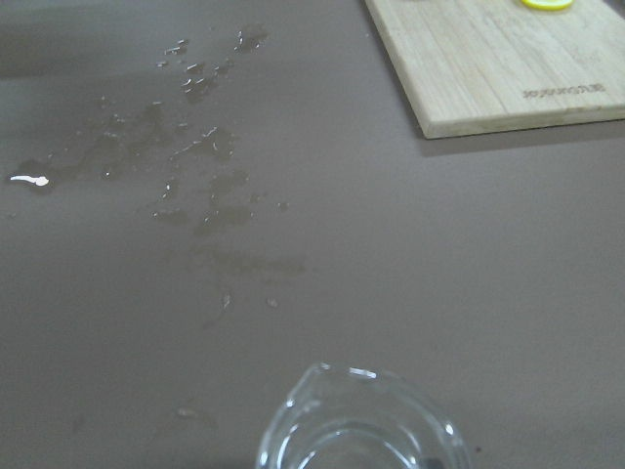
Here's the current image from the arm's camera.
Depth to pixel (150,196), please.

Approx. 332 mm.

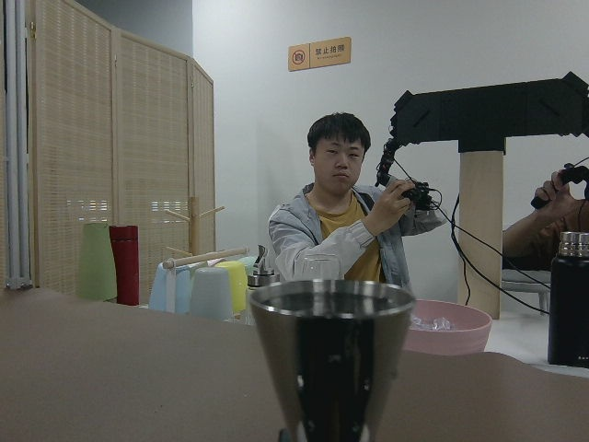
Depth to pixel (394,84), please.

Approx. 2384 mm.

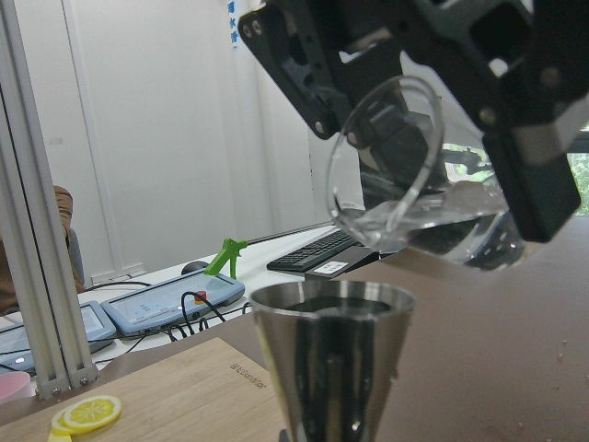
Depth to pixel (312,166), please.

Approx. 2437 mm.

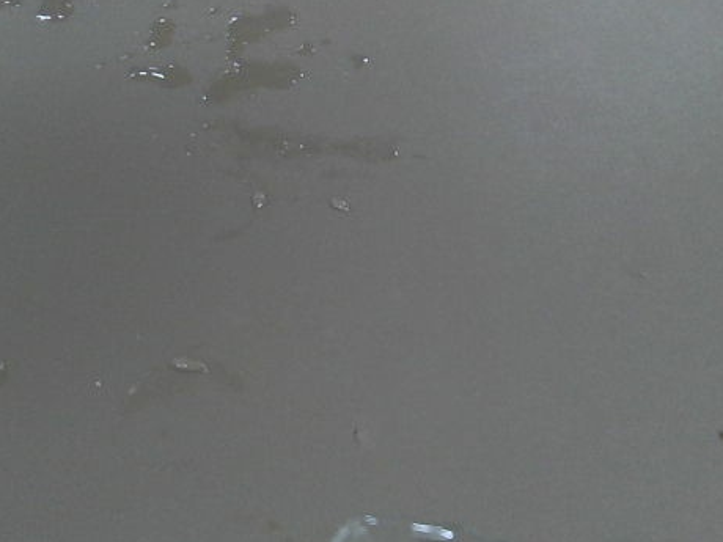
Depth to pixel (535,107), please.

Approx. 273 mm.

